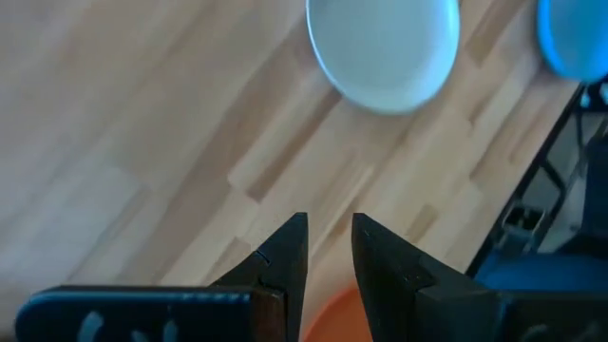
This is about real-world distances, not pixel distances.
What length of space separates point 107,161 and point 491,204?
49.3 cm

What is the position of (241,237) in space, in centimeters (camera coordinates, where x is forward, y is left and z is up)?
(31.8, 6.7, -6.5)

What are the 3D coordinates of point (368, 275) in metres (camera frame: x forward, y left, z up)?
(0.085, -0.017, -0.028)

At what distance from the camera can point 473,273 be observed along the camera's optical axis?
0.457 metres

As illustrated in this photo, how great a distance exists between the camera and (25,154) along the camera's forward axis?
243 millimetres

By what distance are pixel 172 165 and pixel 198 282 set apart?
0.391 feet

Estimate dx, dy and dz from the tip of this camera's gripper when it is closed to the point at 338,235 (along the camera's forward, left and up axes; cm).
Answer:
(25.3, -2.8, -5.3)

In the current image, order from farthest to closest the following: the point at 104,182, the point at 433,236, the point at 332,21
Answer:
the point at 433,236, the point at 332,21, the point at 104,182

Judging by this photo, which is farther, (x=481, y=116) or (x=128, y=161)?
(x=481, y=116)

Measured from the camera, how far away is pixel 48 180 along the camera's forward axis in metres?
0.251

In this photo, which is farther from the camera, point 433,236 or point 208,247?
point 433,236

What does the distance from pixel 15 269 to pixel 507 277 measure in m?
0.559

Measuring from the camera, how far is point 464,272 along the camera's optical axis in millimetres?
450

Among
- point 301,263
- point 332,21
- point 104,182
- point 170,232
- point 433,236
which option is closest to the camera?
point 301,263

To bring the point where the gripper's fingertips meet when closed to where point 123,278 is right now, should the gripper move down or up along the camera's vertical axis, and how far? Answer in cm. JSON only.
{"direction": "down", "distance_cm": 7.8}

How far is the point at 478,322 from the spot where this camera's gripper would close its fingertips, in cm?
6.9

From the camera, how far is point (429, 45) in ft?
1.236

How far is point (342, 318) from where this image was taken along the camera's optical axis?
0.374 meters

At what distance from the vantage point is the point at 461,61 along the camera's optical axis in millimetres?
405

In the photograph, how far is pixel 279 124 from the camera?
321mm

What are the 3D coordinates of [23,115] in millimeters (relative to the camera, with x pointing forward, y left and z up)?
(240, 223, 46)

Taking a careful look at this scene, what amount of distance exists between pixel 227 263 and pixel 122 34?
9.09 inches

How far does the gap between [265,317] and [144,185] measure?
28.0 centimetres

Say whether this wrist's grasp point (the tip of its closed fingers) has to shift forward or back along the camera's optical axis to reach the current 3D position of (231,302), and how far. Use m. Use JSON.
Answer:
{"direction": "back", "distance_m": 0.075}

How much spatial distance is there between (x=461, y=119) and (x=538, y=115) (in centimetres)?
16.5

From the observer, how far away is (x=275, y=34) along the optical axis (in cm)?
30.8

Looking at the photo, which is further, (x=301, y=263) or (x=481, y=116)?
(x=481, y=116)
